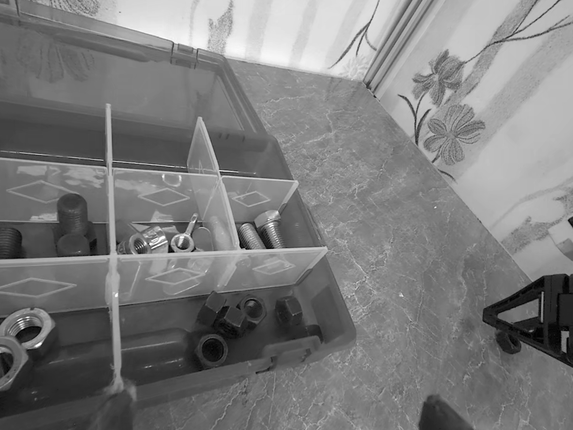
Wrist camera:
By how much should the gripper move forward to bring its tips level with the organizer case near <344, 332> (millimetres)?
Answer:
104 mm or so.
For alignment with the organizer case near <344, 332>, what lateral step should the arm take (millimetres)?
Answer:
About 50 mm to the right, I think.
